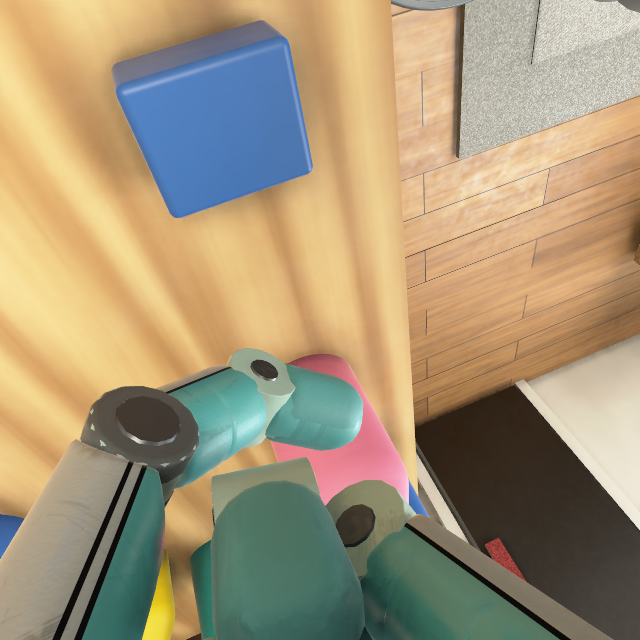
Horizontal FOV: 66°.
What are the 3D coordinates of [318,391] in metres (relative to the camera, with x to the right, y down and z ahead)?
(0.000, 0.016, 0.113)

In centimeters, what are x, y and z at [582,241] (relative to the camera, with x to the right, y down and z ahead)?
(99.5, -29.8, 187.4)

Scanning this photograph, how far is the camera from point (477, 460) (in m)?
2.15

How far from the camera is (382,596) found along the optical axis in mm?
67

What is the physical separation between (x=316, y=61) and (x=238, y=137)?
0.206 feet

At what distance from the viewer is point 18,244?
24.2 cm

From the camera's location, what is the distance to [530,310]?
2051 millimetres

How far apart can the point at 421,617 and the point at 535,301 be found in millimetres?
2147

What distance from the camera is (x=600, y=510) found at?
6.319 ft

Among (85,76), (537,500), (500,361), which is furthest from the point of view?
(500,361)

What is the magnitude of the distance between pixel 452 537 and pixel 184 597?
598 mm

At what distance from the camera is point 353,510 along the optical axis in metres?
0.08

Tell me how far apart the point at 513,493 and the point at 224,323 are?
6.677 ft

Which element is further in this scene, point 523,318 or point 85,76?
point 523,318

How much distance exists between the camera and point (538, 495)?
6.574 ft

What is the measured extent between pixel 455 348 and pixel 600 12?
120.3cm

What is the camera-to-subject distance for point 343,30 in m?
0.23

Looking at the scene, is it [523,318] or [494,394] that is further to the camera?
[494,394]

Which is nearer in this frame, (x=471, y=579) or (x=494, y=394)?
(x=471, y=579)

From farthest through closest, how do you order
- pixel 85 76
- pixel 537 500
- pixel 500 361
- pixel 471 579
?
pixel 500 361
pixel 537 500
pixel 85 76
pixel 471 579

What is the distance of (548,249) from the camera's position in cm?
183.3

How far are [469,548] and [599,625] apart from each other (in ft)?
6.93

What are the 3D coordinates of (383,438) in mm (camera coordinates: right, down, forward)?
(42, 79, 329)
